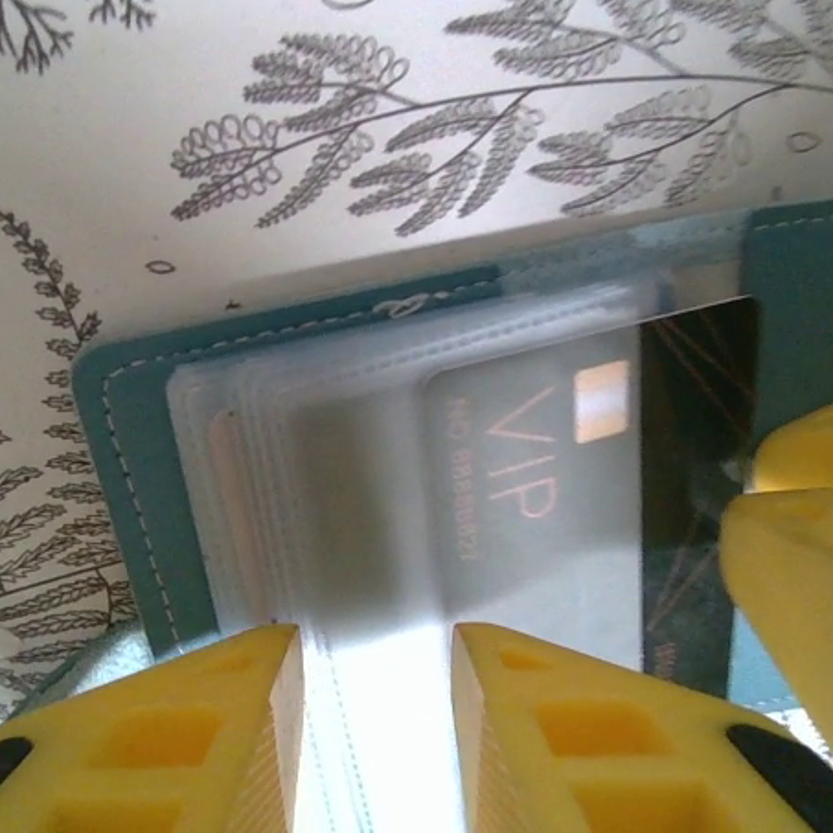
### camera image wise should i go up or down to be aiming at the card near (683, 429)
Up.

### What forward advance puts the fingertips level with the teal wallet near (120, 484)?
0.8 centimetres.

### Along the tool's pointing axis, how far past the tip is the card near (683, 429)?
3.0 centimetres.

### Which direction along the image's vertical axis must the gripper shift to point at the teal wallet near (120, 484)?
Up.

### Is the teal wallet near (120, 484) on the gripper's right or left side?
Left.

### Quick one: lateral offset from the jaws to the card near (683, 429)?
Right by 4.8 centimetres.

